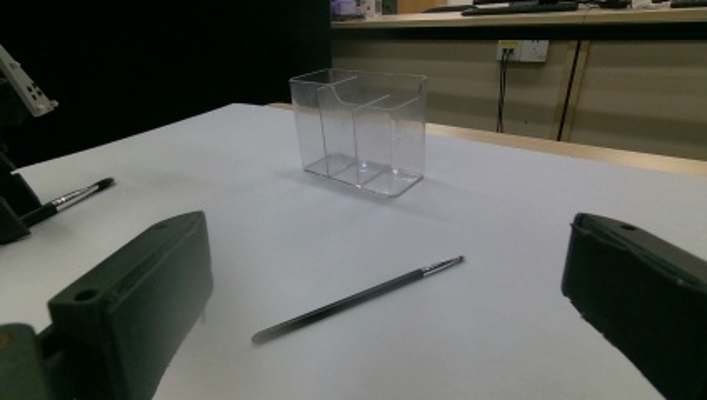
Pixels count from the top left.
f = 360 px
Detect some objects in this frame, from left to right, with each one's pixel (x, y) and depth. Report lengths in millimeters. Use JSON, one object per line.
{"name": "clear plastic organizer", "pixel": [361, 129], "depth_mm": 324}
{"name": "white power outlet", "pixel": [521, 50], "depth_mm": 1325}

